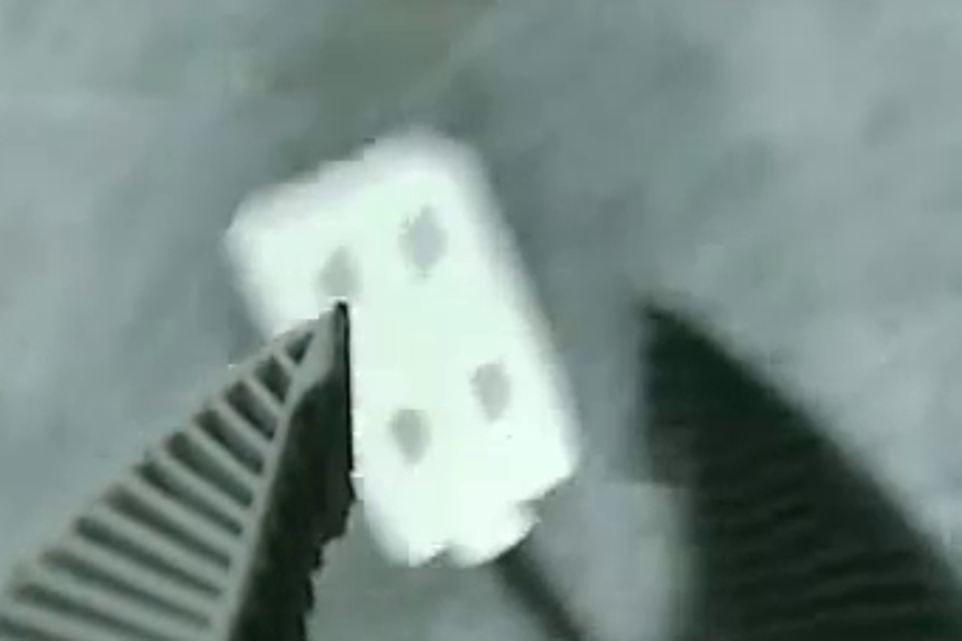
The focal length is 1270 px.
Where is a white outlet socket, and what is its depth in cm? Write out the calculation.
Position in the image: (404, 345)
Endpoints: (330, 161), (503, 551)
Span in pixels = √((503 - 330)² + (551 - 161)²) = 427 px
Real span ≈ 5.5 cm
Distance = focal length · real span / span in pixels = 1270 · 5.5 / 427 = 16.4 cm
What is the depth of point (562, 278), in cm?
17.9
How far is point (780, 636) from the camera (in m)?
0.084
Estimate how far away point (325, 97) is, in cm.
17.1
